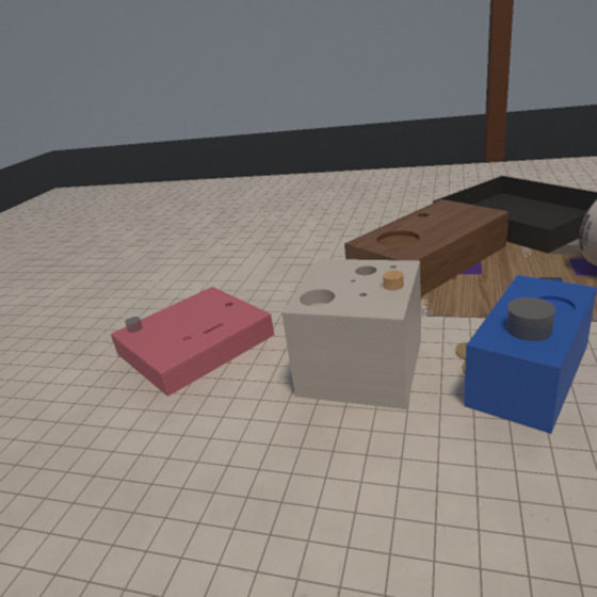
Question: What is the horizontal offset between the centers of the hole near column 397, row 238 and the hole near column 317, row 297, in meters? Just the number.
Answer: 0.199

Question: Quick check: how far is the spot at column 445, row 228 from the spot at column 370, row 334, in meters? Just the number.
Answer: 0.252

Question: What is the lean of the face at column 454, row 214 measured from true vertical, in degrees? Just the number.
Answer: 90

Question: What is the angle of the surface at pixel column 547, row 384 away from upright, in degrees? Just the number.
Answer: 0

